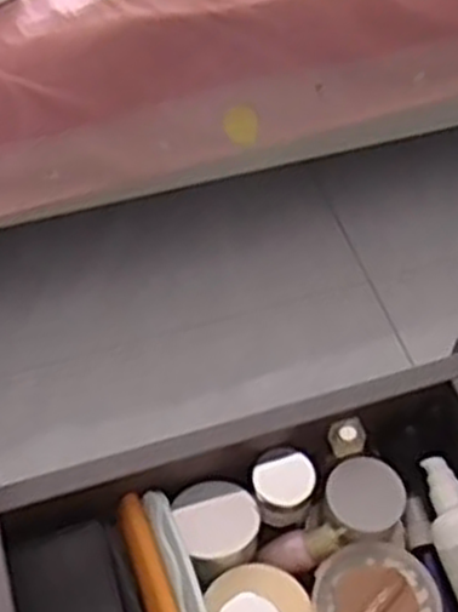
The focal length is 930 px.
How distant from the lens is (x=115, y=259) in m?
1.660

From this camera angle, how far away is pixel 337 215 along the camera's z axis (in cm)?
175.0

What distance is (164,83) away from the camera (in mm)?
1368

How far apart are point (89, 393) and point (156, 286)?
228 millimetres

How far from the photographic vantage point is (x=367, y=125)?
1.602 meters

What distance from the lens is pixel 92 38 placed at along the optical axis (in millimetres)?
1273

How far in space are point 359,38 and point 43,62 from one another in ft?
1.649

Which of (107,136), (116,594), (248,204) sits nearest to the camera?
(116,594)

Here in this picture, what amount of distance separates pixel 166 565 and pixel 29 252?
109.7 cm

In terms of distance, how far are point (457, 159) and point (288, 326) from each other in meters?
0.478

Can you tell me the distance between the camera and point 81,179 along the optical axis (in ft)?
4.801

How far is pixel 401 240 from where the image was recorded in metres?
1.781

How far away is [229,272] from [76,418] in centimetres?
38.1

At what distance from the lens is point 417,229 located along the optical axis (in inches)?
71.08

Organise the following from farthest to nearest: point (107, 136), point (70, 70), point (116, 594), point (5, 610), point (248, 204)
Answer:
point (248, 204) > point (107, 136) > point (70, 70) > point (116, 594) > point (5, 610)

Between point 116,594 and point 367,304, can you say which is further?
point 367,304

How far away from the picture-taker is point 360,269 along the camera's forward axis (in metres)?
1.676

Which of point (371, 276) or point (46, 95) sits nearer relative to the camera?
point (46, 95)

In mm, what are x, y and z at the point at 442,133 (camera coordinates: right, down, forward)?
(411, -331, 1777)

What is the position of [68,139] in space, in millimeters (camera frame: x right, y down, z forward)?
(-240, -249, 1385)

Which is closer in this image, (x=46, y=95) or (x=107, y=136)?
(x=46, y=95)

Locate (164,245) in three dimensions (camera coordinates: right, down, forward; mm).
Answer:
(-115, -109, 1659)

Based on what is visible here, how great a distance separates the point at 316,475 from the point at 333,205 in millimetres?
1142
